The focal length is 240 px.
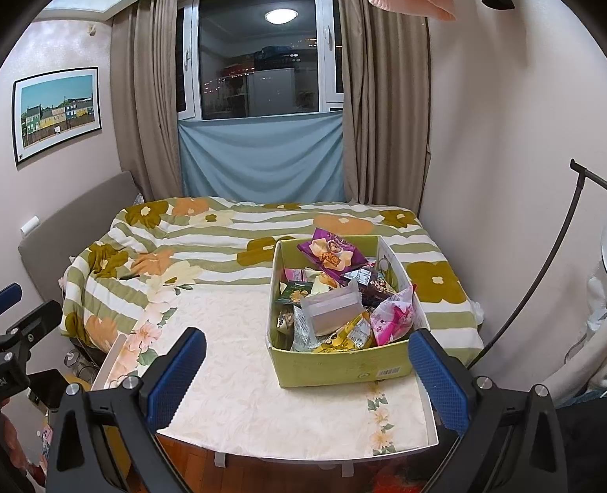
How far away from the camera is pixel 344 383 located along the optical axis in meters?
0.360

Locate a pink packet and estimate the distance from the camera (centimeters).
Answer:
(395, 316), 33.5 centimeters

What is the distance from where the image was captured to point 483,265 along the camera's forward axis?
0.830m

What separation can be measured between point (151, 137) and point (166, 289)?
1.304 meters

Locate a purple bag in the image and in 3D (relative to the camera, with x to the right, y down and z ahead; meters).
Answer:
(332,255), at (0.057, 0.018, 0.466)

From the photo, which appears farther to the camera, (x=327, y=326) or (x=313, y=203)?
(x=313, y=203)

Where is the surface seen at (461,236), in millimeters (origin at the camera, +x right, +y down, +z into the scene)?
(782, -64, 1012)

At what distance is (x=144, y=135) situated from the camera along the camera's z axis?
1282 mm

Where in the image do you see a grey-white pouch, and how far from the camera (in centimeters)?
(334, 310), 36.2 centimeters

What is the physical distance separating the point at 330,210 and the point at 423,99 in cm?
94.3

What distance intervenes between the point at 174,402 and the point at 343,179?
1.629 m

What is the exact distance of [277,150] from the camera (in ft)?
5.238

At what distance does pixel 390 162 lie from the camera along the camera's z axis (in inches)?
58.80

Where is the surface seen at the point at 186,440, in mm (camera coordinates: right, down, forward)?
(-195, 314, 264)

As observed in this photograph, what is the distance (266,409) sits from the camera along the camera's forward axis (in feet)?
1.093

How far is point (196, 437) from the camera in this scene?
274 millimetres

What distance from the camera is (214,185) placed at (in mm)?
1728

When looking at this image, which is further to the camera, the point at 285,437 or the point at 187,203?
the point at 187,203

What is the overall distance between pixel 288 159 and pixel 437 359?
1.695 metres

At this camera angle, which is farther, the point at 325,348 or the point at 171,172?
the point at 171,172
